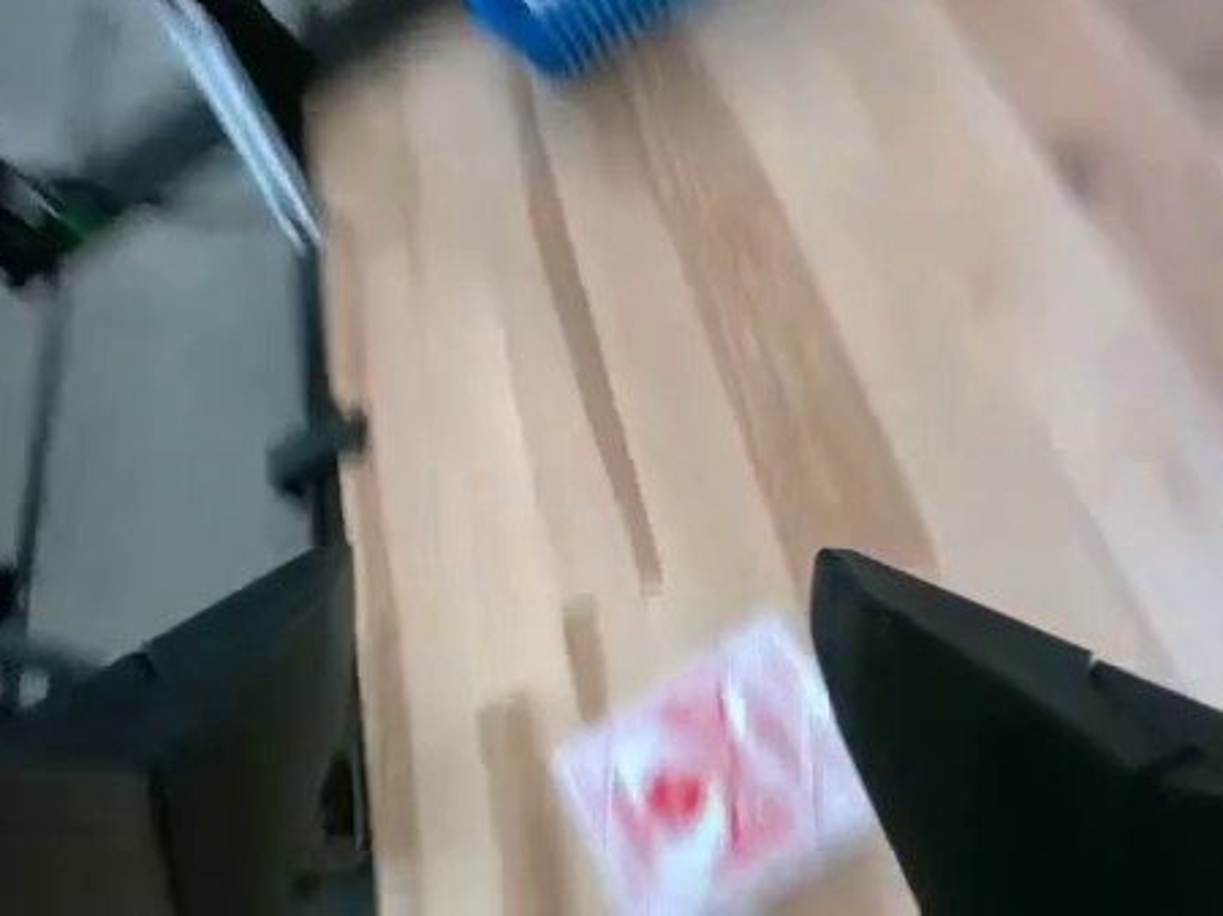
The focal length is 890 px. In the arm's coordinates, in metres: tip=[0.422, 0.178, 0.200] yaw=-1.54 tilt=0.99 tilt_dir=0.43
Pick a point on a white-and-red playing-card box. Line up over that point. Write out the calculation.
White-and-red playing-card box: pixel (716, 803)
Spot straight below the gripper: (890, 792)
Error right in the picture ≈ -0.048 m
Error up in the picture ≈ -0.002 m
Picture right, in the arm's axes = (cos(yaw), sin(yaw)) = (cos(-1.54), sin(-1.54)) = (0.031, -1.000)
Picture up, in the arm's axes = (-sin(yaw), cos(yaw)) = (1.000, 0.031)
Move = error right × picture right + error up × picture up = -0.048 × (0.031, -1.000) + (-0.002) × (1.000, 0.031) = (-0.003, 0.048) m
Target = tip + move = (0.422, 0.178) + (-0.003, 0.048) = (0.419, 0.226) m
Distance to move = √((-0.003)² + 0.048²) = 0.048 m
Lined up to begin with (within 0.02 m)? 0.048 ≥ 0.02, so no
